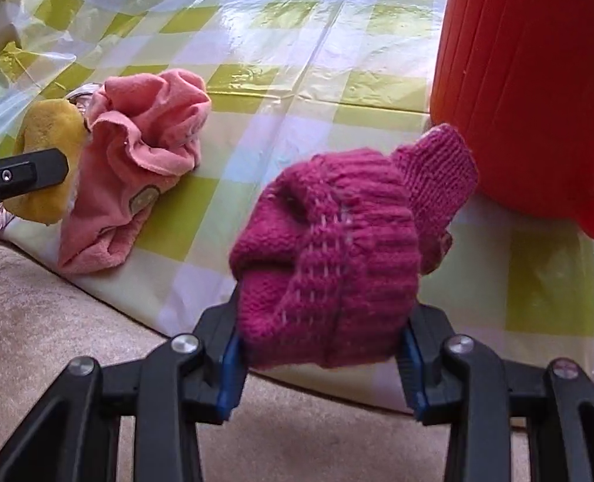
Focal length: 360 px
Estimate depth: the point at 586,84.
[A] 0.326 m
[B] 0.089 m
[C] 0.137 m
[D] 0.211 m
B
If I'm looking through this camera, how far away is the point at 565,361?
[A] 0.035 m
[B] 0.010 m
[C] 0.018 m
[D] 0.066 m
D
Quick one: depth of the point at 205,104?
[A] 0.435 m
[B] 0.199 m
B
